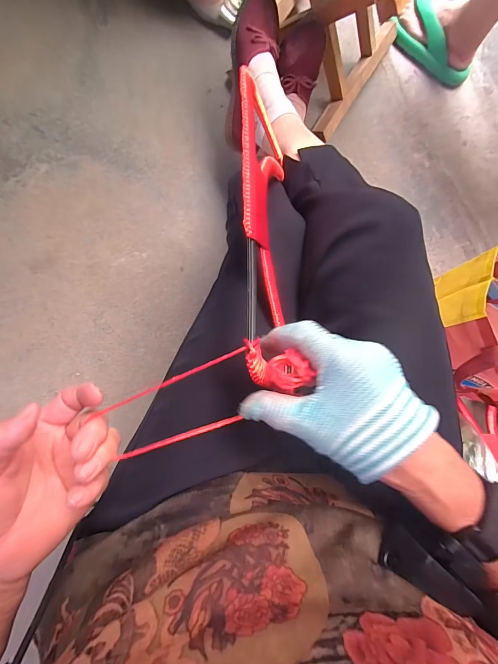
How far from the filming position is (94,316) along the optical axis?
2.193ft

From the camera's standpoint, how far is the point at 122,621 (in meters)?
0.168

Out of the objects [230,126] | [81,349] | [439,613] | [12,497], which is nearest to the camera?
[439,613]

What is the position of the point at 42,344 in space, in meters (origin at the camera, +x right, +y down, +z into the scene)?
(-0.427, 0.027, 0.663)

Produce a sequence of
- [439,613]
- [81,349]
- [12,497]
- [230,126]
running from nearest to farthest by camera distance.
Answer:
[439,613]
[12,497]
[230,126]
[81,349]

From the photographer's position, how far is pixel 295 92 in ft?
1.958

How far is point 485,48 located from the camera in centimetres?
83.4

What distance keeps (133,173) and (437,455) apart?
29.01 inches

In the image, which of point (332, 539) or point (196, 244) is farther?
point (196, 244)

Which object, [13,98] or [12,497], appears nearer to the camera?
[12,497]

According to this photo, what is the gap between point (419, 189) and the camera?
2.425 ft

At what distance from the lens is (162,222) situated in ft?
2.267

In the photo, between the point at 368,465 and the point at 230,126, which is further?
the point at 230,126

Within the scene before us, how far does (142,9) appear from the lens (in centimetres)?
71.0

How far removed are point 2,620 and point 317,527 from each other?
22.4cm

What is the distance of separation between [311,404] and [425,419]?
76 mm

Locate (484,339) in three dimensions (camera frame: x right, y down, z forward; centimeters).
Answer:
(33.4, 1.1, 45.5)

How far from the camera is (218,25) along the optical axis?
71.4cm

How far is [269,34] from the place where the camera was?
1.797 feet

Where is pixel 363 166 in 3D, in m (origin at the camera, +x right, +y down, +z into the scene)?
(0.267, -0.386, 0.746)

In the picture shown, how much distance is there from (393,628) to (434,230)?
31.16 inches

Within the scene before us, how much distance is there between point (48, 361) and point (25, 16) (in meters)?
0.735

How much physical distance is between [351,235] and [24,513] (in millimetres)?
332
